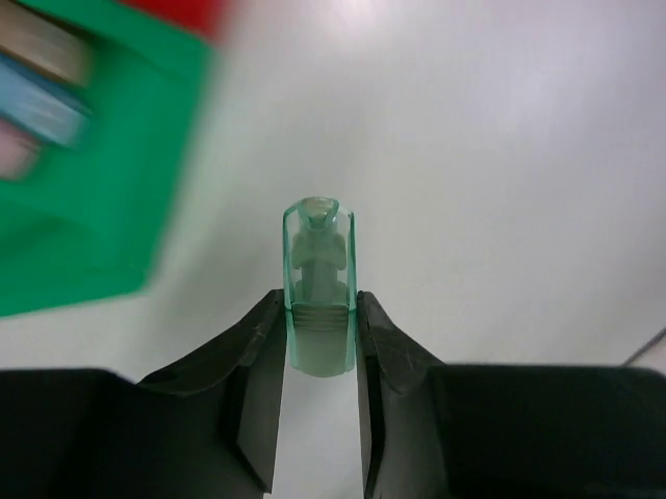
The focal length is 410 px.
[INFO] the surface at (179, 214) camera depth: 0.21 meters
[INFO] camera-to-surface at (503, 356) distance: 0.25 meters
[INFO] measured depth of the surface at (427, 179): 0.20 meters
